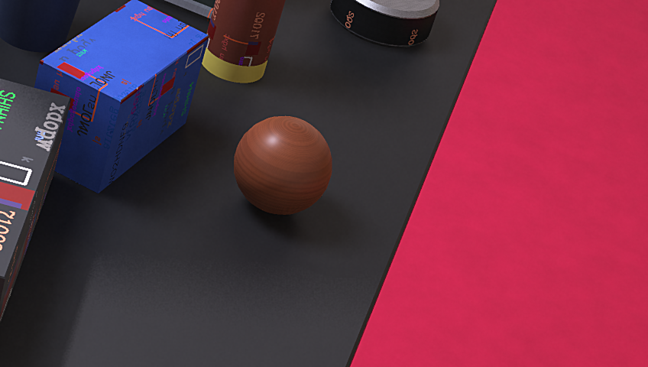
Relative to the camera, the ball seen at (283,165) sits at a depth of 1.25 m.
Measured from the camera, the farther of pixel (430,21) and pixel (113,151) is pixel (430,21).
In this photo, of pixel (635,306) and pixel (87,34), the one closer to the camera is pixel (87,34).
Measured from the camera, the box seen at (121,90) is 1.23 m away.
Pixel (495,34) has a depth from the camera of 3.36 m.
